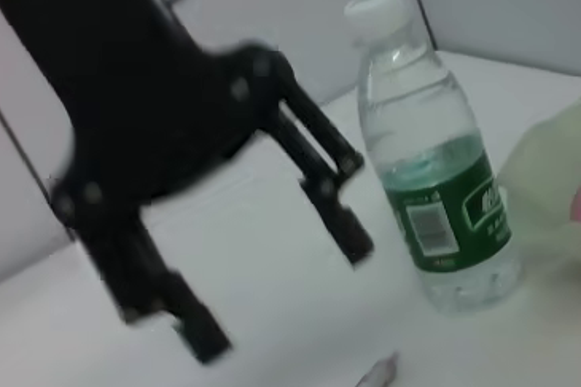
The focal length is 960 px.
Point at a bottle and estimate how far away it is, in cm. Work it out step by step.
Position in the image: (421, 131)
Opposite edges: (377, 171), (478, 129)
Apparent span = sqrt((478 - 377)^2 + (171 - 129)^2) = 109 px
True span: about 5.8 cm
Distance from the camera = focal length * true span / apparent span = 960 * 5.8 / 109 = 51.1 cm
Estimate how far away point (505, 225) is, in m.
0.525
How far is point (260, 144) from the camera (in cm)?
91.9
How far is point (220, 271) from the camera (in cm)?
70.5
